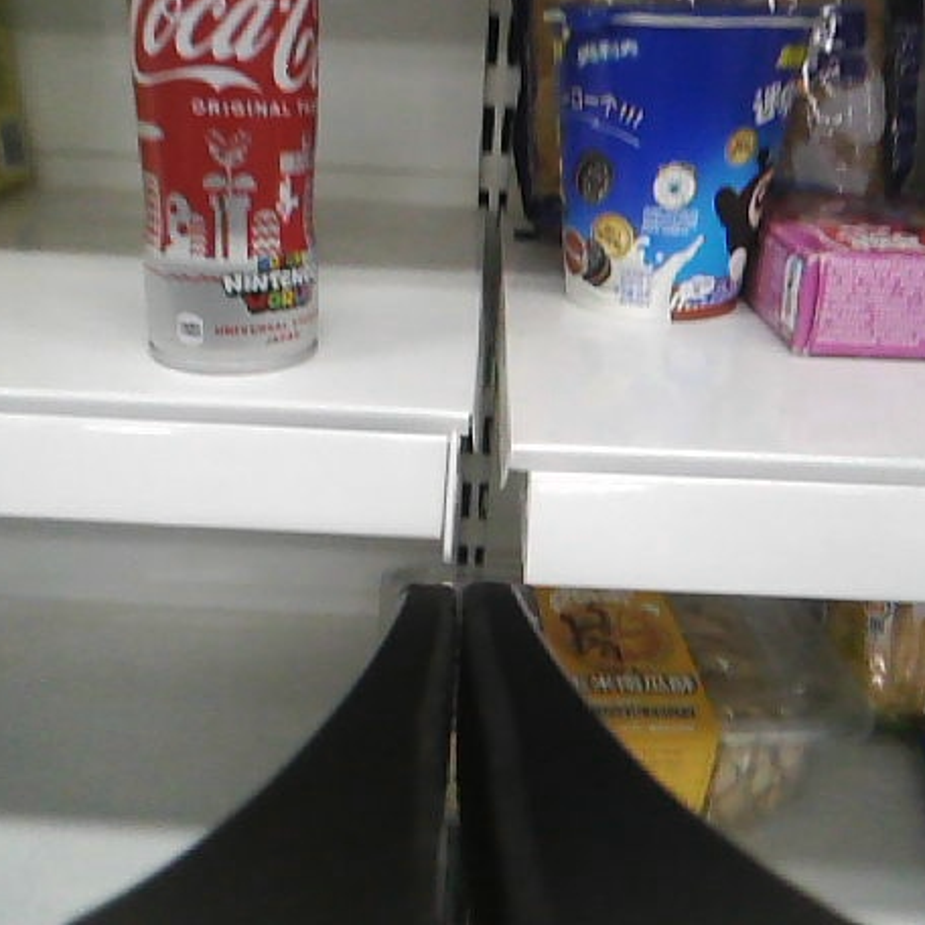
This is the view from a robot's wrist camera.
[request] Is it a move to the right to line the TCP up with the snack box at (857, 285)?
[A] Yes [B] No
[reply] A
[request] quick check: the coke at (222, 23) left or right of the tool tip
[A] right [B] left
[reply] B
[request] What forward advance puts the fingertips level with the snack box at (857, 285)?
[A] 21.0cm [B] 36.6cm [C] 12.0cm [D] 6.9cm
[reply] A
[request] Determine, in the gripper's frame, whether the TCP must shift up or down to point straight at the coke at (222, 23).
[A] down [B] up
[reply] B
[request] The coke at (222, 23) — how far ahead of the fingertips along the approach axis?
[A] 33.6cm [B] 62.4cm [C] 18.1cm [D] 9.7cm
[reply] C
